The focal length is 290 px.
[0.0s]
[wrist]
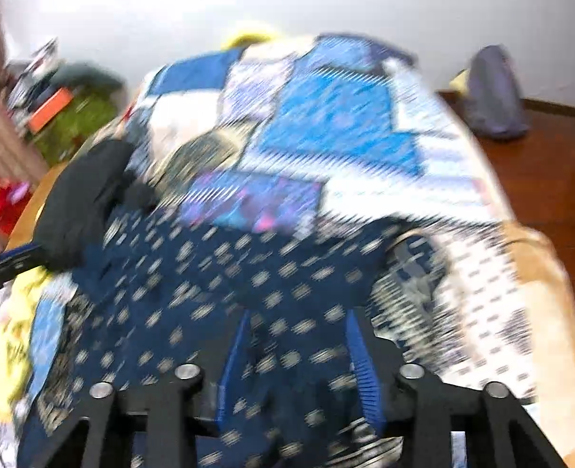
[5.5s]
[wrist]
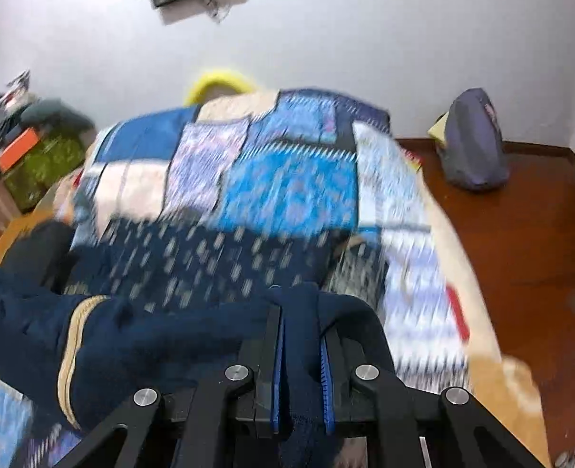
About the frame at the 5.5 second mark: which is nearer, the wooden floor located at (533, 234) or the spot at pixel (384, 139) It looks like the spot at pixel (384, 139) is nearer.
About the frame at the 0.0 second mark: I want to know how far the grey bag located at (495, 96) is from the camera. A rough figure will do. I'd say 96 cm.
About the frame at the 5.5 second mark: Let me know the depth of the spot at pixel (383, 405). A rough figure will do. I'd estimate 6 cm.
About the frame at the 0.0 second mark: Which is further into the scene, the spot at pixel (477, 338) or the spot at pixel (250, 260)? The spot at pixel (250, 260) is farther.
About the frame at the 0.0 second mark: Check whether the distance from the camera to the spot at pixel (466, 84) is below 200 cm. yes
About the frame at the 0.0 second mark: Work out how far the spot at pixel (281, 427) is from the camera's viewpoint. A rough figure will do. That's 17 cm.
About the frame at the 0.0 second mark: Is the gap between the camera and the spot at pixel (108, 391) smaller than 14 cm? yes
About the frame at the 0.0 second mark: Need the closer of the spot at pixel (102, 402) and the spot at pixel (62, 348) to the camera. the spot at pixel (102, 402)
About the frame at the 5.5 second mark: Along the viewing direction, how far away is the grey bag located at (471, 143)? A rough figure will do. Around 104 cm.
